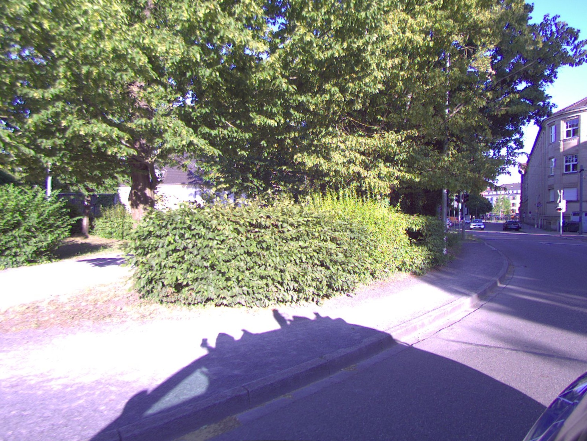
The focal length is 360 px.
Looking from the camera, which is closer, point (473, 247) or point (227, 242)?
point (227, 242)

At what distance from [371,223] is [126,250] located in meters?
4.55

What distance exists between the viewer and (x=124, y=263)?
5000 millimetres

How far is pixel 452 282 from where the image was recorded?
27.0 ft

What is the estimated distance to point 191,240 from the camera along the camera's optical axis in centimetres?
509

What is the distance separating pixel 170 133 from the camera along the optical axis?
3958 mm

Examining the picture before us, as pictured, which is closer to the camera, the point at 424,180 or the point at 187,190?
the point at 424,180

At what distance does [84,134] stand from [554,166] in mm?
64191

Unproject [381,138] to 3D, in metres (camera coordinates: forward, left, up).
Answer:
(8.82, -2.11, 1.89)

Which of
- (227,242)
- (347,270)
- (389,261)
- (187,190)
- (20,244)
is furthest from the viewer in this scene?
(187,190)

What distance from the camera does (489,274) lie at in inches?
379

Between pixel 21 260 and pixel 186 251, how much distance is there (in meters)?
6.99

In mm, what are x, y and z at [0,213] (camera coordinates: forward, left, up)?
(8820, 7357, 176)

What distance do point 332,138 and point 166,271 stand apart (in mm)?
5688

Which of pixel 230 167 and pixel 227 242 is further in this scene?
pixel 230 167

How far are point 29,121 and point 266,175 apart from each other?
1491 centimetres

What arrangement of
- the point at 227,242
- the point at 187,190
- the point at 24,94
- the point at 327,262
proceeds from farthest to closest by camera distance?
the point at 187,190 → the point at 327,262 → the point at 227,242 → the point at 24,94

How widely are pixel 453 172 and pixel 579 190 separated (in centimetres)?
5105

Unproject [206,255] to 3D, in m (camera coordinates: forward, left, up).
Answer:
(4.74, 1.15, -0.44)

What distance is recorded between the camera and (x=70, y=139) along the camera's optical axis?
14.7 ft

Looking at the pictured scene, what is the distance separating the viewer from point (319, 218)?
584cm

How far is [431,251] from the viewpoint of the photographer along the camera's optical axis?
9389mm

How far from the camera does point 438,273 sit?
935 cm
